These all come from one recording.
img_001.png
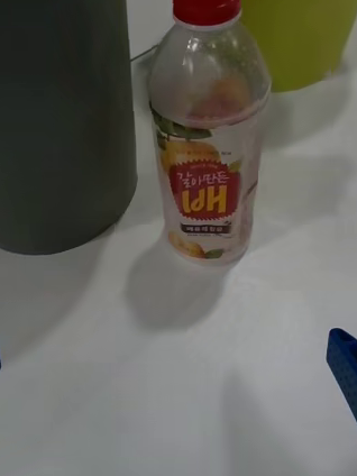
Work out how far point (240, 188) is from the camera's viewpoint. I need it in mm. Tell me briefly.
Its depth is about 269 mm.
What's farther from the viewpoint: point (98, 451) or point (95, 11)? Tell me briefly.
It's point (98, 451).
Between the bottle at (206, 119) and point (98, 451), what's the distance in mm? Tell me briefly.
Approximately 208 mm.
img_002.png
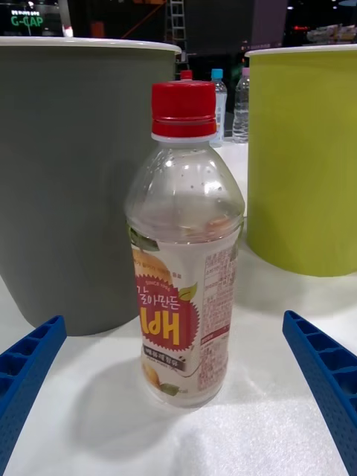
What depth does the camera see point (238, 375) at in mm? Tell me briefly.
236 mm.
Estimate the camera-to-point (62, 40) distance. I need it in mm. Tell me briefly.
Roughly 143 mm from the viewpoint.
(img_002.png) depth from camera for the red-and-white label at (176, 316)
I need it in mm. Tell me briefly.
166 mm, roughly.
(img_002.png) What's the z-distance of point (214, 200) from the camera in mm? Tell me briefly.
Point (214, 200) sits about 139 mm away.
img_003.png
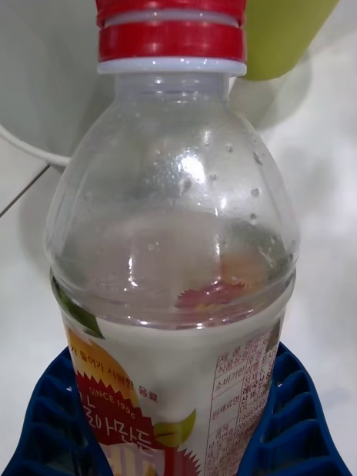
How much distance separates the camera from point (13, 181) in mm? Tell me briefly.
Looks like 434 mm.
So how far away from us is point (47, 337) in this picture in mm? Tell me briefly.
The depth is 398 mm.
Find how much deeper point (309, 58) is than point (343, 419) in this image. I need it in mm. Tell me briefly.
Close to 94 mm.
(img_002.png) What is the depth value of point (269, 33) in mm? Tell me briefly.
3366 mm, roughly.
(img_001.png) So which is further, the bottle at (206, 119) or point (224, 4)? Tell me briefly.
The farther one is the bottle at (206, 119).
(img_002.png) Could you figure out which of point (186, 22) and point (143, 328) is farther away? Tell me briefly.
Looks like point (186, 22).
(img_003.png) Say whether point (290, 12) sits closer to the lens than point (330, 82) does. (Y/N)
Y.
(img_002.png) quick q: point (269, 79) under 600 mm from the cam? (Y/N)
Y.
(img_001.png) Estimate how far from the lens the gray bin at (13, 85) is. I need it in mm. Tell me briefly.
Maybe 214 mm.
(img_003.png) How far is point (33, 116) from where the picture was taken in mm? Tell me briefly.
Looks like 302 mm.
